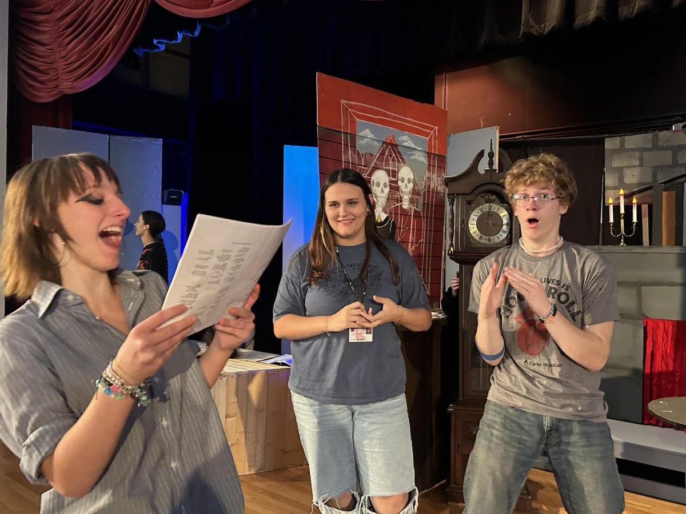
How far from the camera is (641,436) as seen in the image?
348 cm

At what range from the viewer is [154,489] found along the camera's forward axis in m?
1.01

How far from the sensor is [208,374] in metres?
1.23

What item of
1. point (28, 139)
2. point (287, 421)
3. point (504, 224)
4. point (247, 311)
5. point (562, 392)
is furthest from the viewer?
point (28, 139)

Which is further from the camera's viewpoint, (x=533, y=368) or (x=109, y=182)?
(x=533, y=368)

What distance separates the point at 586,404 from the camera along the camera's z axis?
5.47 feet

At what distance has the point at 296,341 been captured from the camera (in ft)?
6.89

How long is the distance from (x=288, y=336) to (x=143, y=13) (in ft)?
9.51

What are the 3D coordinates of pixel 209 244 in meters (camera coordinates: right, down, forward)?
(-0.23, -0.02, 0.95)

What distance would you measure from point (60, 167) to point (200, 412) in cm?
54

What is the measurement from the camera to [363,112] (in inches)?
111

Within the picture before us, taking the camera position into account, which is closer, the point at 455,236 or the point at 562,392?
the point at 562,392

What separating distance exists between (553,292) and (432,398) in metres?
1.60

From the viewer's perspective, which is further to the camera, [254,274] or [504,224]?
[504,224]

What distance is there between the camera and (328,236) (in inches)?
83.0

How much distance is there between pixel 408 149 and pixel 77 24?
2943 mm

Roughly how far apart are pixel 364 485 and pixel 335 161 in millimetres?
1453

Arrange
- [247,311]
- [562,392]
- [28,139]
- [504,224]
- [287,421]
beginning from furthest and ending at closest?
[28,139] → [287,421] → [504,224] → [562,392] → [247,311]

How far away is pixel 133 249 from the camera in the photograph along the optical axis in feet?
17.3

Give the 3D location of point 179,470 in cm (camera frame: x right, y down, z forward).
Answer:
(-31, 40, 105)

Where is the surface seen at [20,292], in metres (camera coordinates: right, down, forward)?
(-0.58, 0.06, 1.00)

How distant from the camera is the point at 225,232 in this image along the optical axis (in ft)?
3.16

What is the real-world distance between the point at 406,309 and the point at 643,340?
250cm
